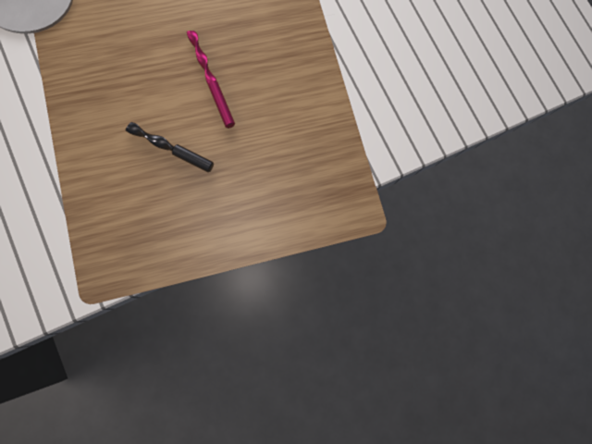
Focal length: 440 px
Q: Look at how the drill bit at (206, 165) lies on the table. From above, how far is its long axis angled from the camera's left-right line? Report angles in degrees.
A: 26
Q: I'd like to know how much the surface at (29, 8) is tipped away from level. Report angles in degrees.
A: 0
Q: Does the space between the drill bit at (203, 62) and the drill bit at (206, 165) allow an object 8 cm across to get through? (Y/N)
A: N
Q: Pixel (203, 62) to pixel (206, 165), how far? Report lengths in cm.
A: 11
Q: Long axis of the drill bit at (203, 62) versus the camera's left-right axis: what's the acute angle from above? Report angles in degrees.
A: 67
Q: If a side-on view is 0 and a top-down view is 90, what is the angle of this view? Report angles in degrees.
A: 77
